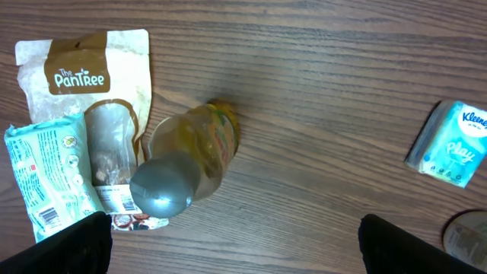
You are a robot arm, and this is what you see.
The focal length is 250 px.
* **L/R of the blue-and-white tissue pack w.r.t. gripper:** Right
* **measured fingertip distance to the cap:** 44 mm
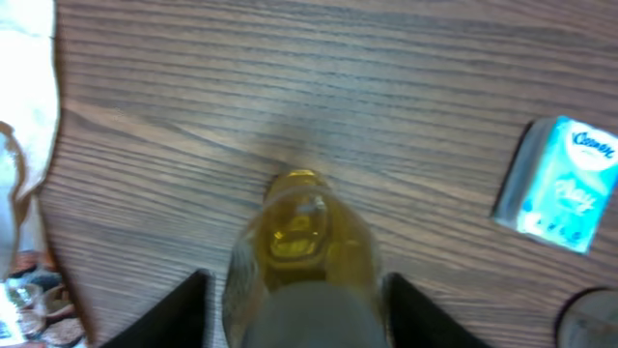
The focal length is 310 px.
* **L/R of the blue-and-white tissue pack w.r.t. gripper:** Right
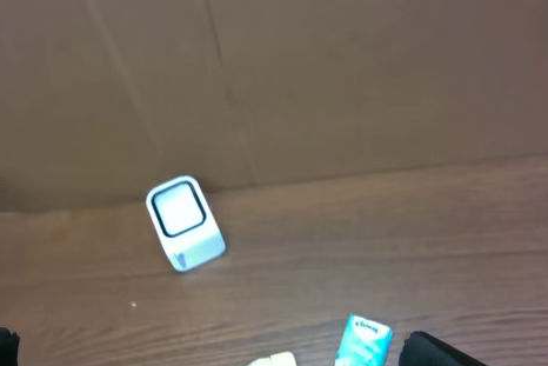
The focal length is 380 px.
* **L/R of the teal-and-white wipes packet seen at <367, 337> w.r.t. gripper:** Right
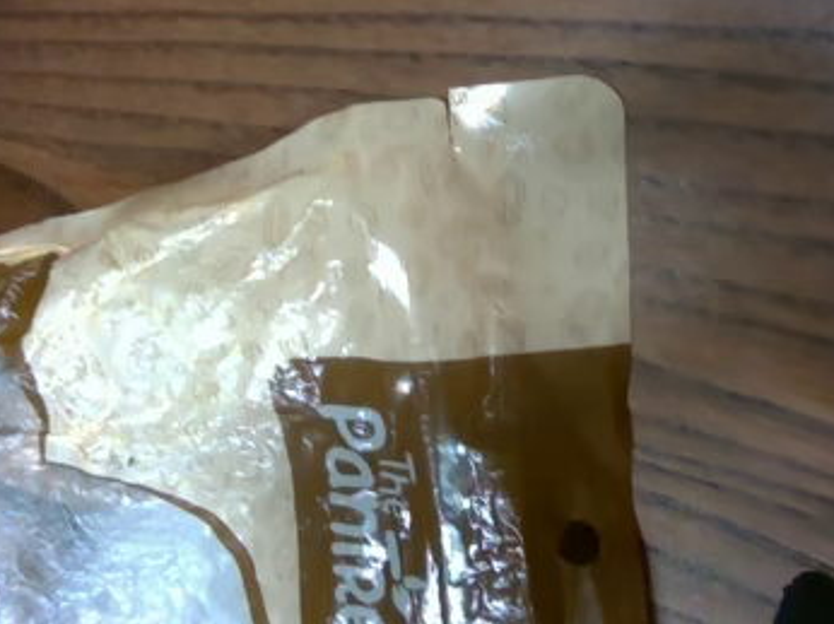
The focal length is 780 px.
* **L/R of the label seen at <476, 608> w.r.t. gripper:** Right
